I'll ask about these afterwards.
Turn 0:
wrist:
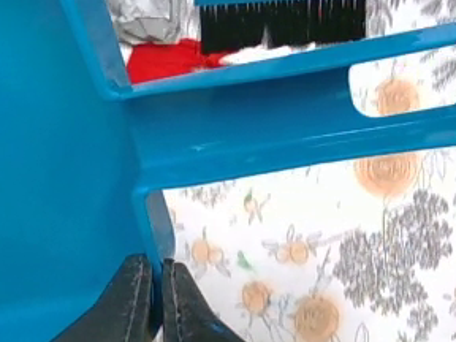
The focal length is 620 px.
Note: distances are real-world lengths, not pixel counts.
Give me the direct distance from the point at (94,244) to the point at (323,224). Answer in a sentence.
The real-world distance between the point at (94,244) and the point at (323,224) is approximately 24.8 cm.

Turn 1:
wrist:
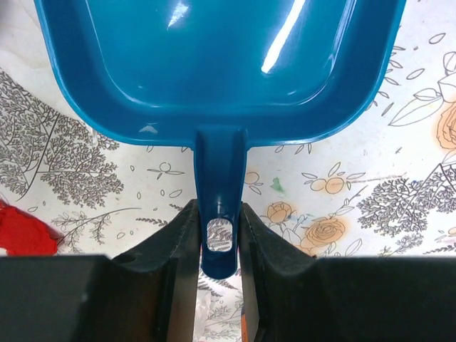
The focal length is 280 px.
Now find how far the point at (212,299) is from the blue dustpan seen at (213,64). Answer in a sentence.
A straight line from the blue dustpan seen at (213,64) to the point at (212,299) would be 20.7 cm long.

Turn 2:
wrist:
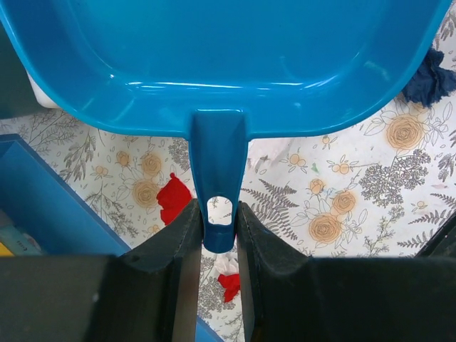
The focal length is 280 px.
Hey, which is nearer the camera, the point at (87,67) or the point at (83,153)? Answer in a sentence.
Comparing the point at (87,67) with the point at (83,153), the nearer to the camera is the point at (87,67).

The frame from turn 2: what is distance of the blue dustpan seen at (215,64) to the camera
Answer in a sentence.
The depth of the blue dustpan seen at (215,64) is 10.4 cm.

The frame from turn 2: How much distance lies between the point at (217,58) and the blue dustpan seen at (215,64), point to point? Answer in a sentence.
A string stretched from the point at (217,58) to the blue dustpan seen at (215,64) would measure 0.2 cm.

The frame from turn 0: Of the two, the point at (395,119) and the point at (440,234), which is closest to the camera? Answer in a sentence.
The nearer to the camera, of the point at (395,119) and the point at (440,234), is the point at (395,119).

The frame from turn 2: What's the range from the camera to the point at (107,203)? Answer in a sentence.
The camera is separated from the point at (107,203) by 38.4 cm.

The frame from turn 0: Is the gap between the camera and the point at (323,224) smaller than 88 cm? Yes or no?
yes

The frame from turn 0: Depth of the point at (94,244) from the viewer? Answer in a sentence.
The point at (94,244) lies at roughly 16.7 cm from the camera.

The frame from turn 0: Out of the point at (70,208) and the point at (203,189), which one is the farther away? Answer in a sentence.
Between the point at (70,208) and the point at (203,189), the object deeper in the scene is the point at (203,189).

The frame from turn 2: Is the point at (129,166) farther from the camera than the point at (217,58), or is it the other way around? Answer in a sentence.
Of the pair the point at (129,166) and the point at (217,58), the one farther out is the point at (129,166).

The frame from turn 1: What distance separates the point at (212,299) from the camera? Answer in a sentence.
Seen from the camera, the point at (212,299) lies at a depth of 25.1 cm.

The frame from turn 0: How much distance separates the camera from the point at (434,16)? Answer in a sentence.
Measured from the camera, the point at (434,16) is 41.8 cm away.

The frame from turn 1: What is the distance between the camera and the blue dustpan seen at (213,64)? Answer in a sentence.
Seen from the camera, the blue dustpan seen at (213,64) lies at a depth of 12.0 cm.

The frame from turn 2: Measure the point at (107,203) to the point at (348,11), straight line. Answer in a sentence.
As the crow flies, the point at (107,203) to the point at (348,11) is 36.6 cm.

